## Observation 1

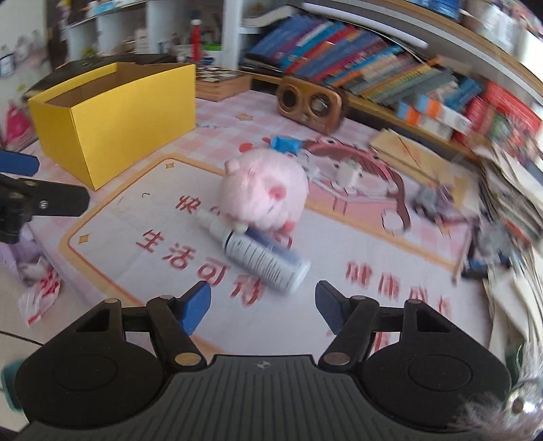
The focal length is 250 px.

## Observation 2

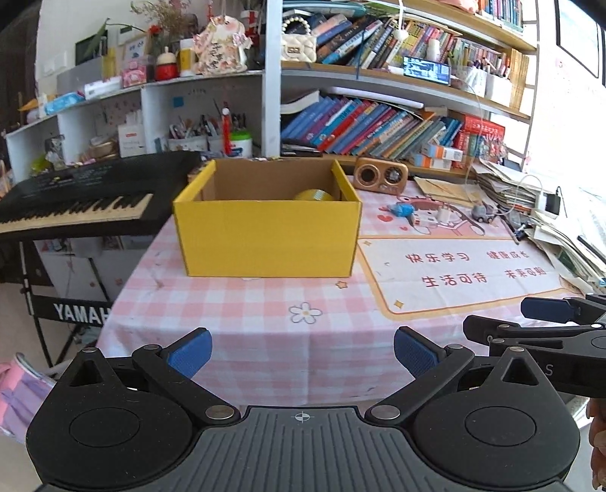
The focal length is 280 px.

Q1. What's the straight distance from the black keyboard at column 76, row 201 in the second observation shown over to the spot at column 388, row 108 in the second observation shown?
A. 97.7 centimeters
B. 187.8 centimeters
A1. A

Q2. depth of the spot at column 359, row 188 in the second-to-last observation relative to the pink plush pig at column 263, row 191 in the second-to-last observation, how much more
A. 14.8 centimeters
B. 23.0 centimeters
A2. A

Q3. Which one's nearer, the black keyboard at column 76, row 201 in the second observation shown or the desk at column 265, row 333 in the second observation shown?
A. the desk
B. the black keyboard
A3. A

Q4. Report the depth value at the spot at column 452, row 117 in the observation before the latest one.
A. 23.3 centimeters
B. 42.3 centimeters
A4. B

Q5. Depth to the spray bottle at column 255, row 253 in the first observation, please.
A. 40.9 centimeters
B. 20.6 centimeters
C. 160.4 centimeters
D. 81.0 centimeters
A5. B

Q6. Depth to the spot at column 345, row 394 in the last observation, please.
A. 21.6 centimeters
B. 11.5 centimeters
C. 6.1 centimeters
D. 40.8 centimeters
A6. D

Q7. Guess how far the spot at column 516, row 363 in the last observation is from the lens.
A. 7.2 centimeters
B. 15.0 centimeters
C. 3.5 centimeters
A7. A

